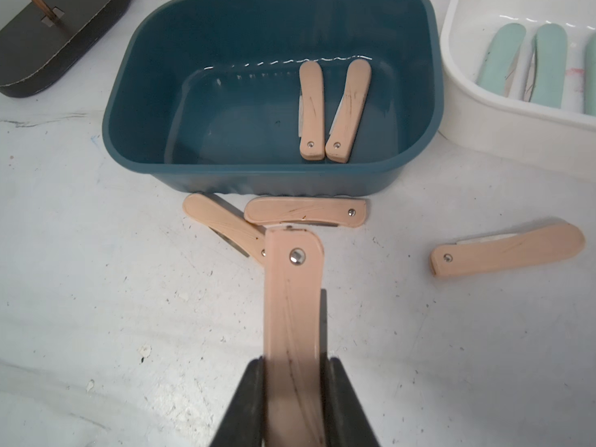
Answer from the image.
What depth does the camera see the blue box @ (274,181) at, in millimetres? 194 millimetres
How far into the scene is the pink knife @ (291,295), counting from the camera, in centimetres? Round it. 9 centimetres
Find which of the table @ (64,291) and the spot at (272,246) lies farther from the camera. The table @ (64,291)
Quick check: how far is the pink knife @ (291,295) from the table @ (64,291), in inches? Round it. 10 inches
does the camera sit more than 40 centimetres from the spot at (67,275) No
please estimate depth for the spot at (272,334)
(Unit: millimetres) 90 millimetres
